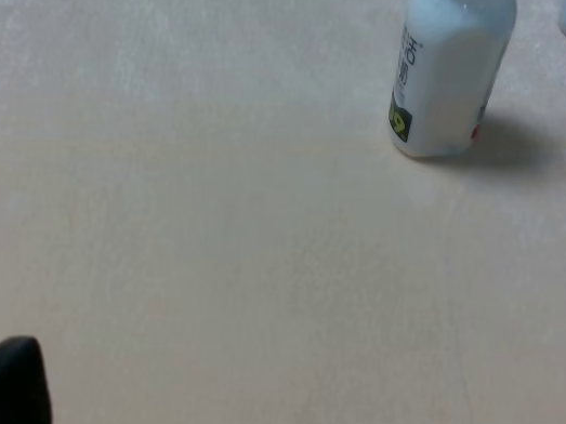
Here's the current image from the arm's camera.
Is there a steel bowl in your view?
No, there is no steel bowl in view.

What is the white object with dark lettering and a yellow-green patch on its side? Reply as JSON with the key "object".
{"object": "bottle"}

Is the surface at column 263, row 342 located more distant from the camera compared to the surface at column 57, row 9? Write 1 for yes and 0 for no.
0

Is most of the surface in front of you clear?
Yes, mostly clear.

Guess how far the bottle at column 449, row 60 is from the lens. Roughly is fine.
35 cm

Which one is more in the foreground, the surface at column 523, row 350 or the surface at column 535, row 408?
the surface at column 535, row 408

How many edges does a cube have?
A cube has twelve edges.

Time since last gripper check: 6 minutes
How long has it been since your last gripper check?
6 minutes

